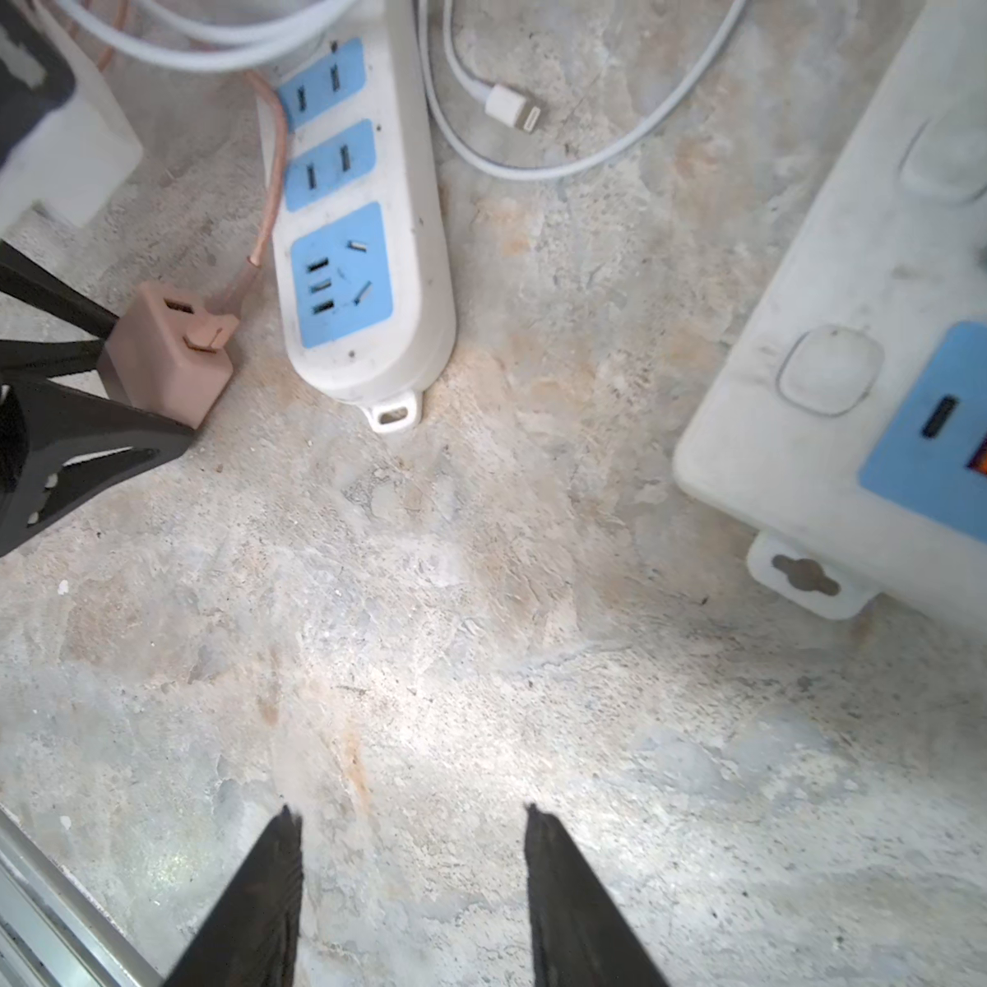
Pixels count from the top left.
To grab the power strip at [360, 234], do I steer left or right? Left.
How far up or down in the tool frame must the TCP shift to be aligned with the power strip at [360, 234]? Up: 8.7 centimeters.
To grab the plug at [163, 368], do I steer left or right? Left.
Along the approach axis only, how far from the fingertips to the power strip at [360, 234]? Approx. 12.7 centimeters.
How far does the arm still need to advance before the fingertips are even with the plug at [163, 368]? Approx. 15.2 centimeters.
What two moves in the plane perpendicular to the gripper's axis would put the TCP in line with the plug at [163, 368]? Left: 9.1 centimeters, up: 4.5 centimeters.
